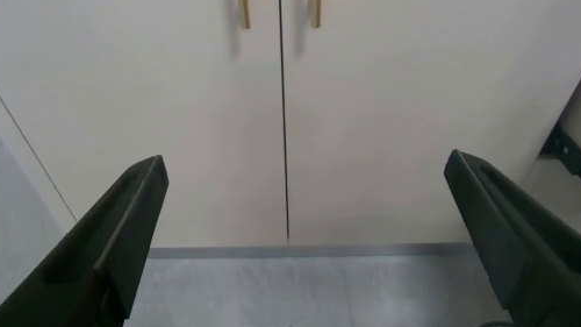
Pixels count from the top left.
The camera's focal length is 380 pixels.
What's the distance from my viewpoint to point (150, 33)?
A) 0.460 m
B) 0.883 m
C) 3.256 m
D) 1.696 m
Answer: A
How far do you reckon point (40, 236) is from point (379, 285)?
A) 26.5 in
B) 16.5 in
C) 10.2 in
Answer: A
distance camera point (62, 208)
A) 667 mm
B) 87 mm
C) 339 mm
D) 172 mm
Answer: A
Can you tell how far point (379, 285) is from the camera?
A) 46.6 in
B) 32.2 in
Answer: B
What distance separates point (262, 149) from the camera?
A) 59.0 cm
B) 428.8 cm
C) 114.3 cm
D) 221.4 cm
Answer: A
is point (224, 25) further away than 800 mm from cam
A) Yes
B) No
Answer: B
